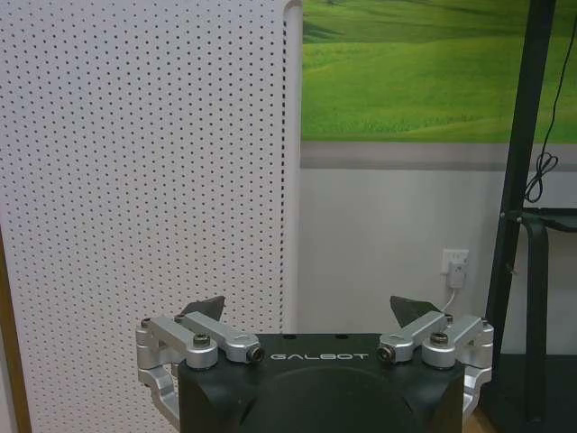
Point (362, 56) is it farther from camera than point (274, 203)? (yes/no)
Yes

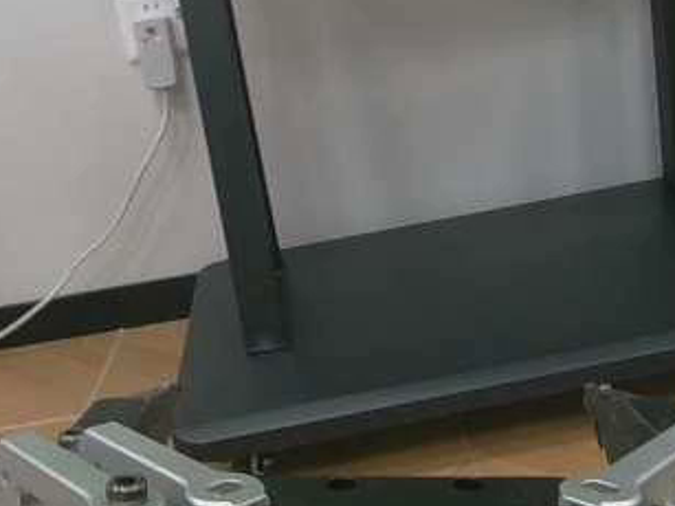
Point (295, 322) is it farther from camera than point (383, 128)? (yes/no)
No

